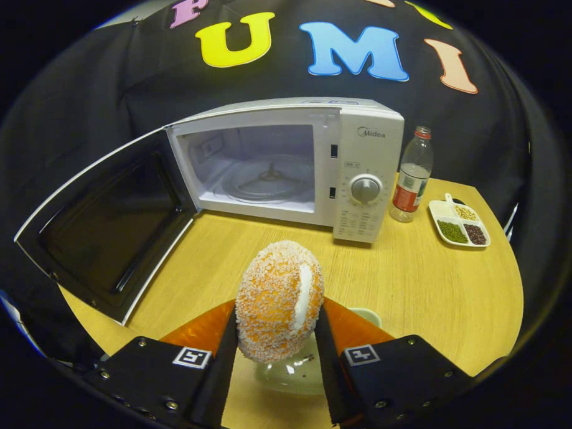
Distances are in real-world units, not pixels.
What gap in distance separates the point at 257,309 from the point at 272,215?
285mm

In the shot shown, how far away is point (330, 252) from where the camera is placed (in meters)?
0.33

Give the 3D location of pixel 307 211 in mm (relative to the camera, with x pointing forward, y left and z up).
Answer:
(360, -39, 6)

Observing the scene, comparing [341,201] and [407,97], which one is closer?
[341,201]

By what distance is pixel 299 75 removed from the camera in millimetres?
490

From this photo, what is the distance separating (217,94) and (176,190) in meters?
0.50

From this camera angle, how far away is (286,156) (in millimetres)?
554

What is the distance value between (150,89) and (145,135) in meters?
0.68

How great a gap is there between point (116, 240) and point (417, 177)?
0.53m

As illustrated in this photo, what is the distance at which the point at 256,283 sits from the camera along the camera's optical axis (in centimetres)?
12.0

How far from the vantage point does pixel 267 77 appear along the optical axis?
0.51m

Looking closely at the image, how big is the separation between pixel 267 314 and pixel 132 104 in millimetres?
1134

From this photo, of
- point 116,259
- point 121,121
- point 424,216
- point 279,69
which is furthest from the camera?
point 121,121

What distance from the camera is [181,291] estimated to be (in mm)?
279

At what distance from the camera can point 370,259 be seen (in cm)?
31.0

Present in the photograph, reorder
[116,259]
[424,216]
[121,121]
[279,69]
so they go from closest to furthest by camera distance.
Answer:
[116,259] < [424,216] < [279,69] < [121,121]

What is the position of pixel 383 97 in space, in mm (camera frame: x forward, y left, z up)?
(471, -314, 420)

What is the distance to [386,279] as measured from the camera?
27.2 cm

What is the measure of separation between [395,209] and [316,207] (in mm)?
178

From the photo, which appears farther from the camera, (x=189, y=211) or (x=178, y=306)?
(x=189, y=211)

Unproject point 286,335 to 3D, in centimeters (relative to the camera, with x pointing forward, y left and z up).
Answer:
(10.1, -0.2, -8.5)

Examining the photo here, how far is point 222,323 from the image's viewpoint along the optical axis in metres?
0.10

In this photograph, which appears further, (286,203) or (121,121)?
(121,121)
